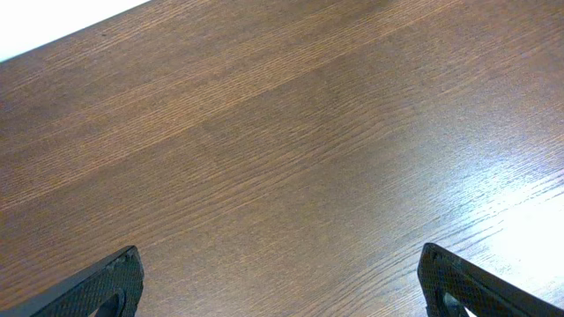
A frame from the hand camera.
<question>How far does the wooden table @ <282, 132> lie from the point of view of this shot in centimetres?</question>
<answer>32.7</answer>
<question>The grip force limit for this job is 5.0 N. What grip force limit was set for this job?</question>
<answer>5.0 N</answer>
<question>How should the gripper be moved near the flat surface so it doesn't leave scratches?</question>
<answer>Keep the fingertips slightly raised</answer>
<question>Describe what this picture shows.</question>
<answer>Two dark gripper fingertips at the bottom corners sit over a bare brown wood-grain surface, with a bright glare at the lower right and a white area at the upper left.</answer>
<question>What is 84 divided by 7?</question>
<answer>12</answer>
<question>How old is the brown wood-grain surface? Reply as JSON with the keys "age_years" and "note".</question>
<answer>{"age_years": null, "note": "The photo can't show how old the surface is."}</answer>
